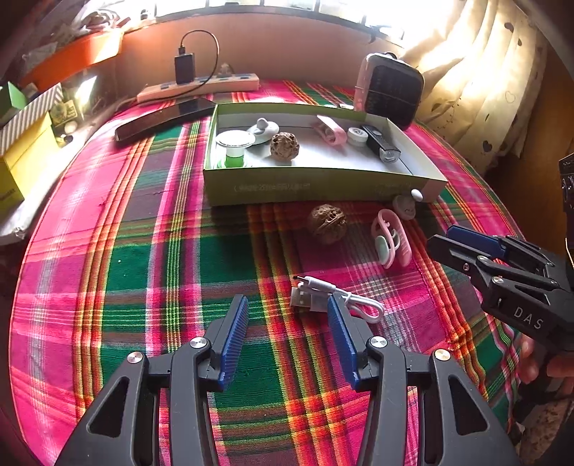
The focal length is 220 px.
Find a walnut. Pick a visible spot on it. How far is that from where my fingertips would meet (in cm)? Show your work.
Where the fingertips would meet: at (286, 301), depth ≈ 13.1 cm
Walnut: at (327, 223), depth ≈ 14.4 cm
Forward = object depth - fingertip depth = 14.4 - 13.1 = 1.3 cm
Right of the fingertips ≈ 2.7 cm
Down from the fingertips ≈ -4.8 cm
Distance = sqrt(forward^2 + right^2 + down^2) = sqrt(1.3^2 + 2.7^2 + (-4.8)^2) = 5.7 cm
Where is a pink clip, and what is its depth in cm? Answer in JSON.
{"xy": [389, 237], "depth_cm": 15.0}
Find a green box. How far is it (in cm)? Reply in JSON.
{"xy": [316, 185], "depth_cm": 16.7}
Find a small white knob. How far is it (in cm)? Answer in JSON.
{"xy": [405, 206], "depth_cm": 18.1}
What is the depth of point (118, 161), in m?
0.20
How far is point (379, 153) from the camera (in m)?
0.24
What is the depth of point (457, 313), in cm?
13.9
